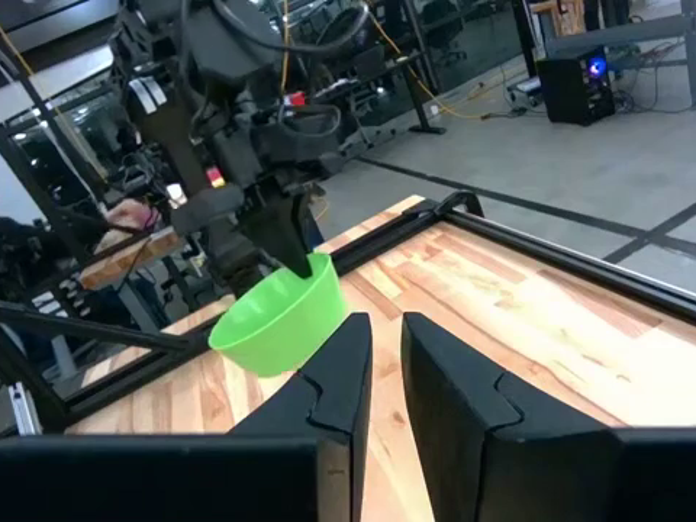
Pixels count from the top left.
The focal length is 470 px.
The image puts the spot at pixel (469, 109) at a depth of 15.2 ft.
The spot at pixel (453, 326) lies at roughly 1.9 ft from the camera.
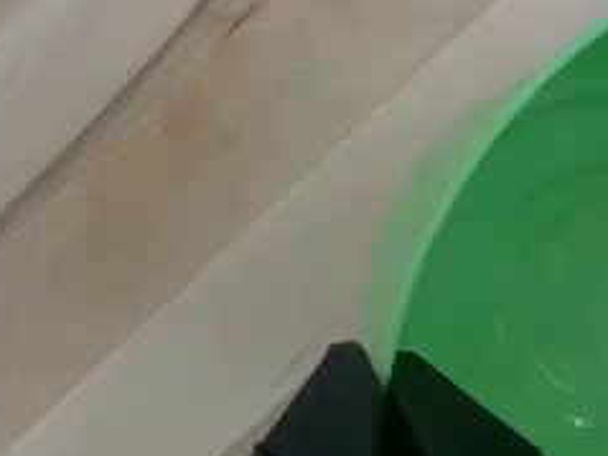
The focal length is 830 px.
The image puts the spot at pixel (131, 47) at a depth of 0.8 ft.
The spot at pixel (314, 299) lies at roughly 0.8 ft from the camera.
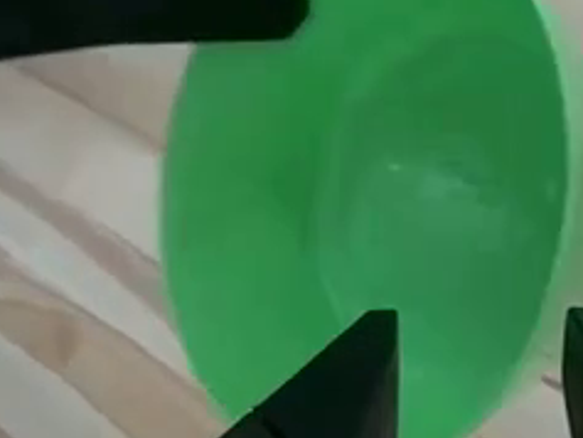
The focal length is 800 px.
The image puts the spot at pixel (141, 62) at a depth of 1.5 ft.
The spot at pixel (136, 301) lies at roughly 1.5 ft from the camera.
